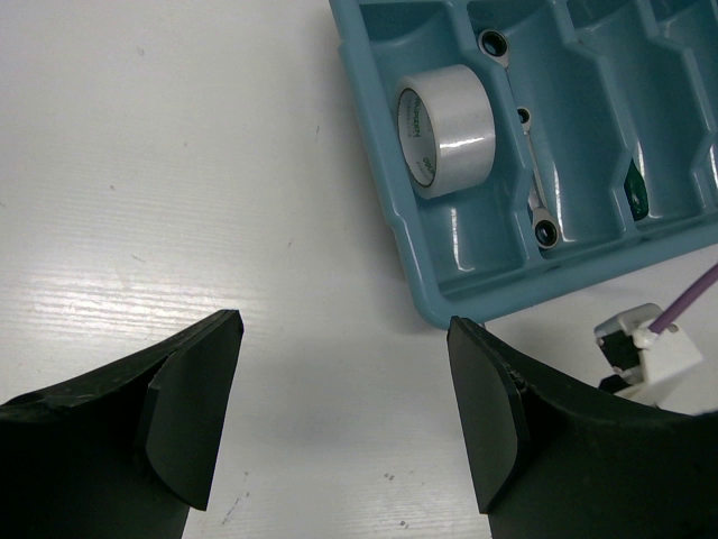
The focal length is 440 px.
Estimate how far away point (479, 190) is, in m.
0.401
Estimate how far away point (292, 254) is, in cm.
36.5
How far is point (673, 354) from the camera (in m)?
0.253
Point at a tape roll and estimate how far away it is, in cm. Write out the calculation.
Position in the image: (444, 117)
Edges: (432, 71), (461, 188)
Size in the image = sqrt((461 - 432)^2 + (188 - 71)^2) = 121 px
Physical size: about 9.1 cm
Distance = focal length * physical size / size in the image = 440 * 9.1 / 121 = 33.1 cm
